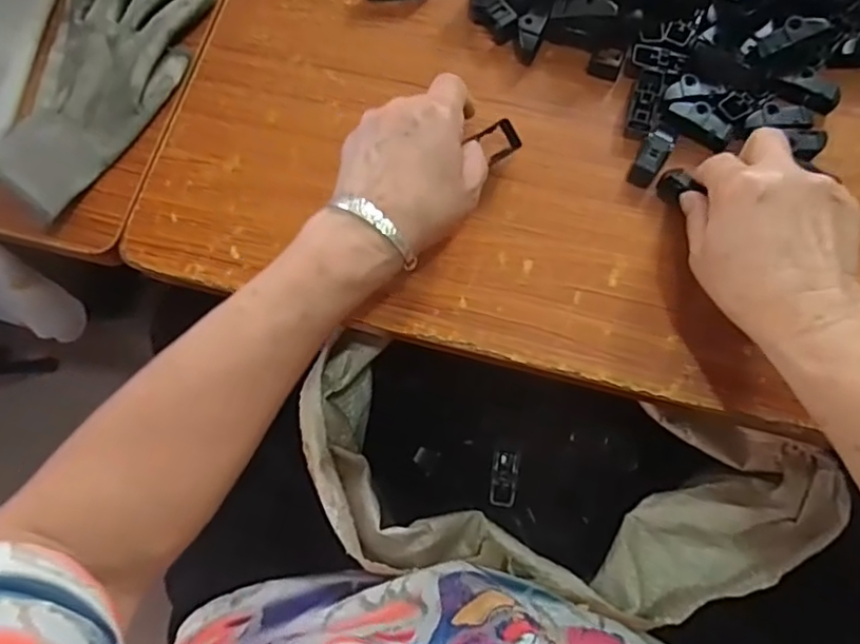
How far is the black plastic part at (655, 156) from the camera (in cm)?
43.5
